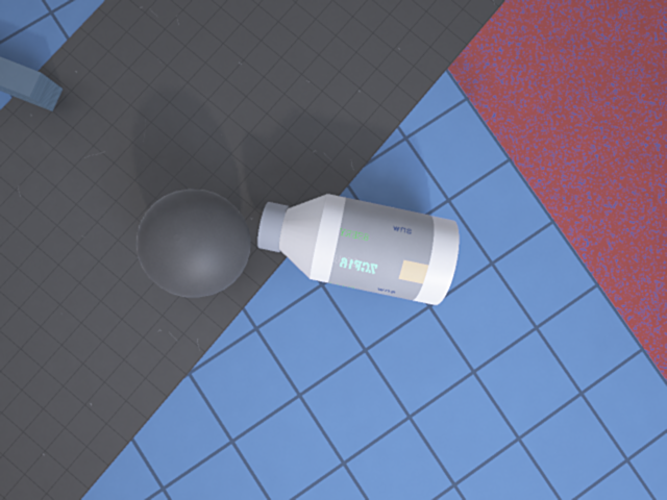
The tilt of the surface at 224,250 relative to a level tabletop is 48 deg.
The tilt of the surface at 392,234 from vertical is 76 deg.
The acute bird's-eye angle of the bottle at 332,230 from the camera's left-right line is 12 deg.
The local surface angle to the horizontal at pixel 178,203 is 38 deg.
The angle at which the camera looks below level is 85 deg.
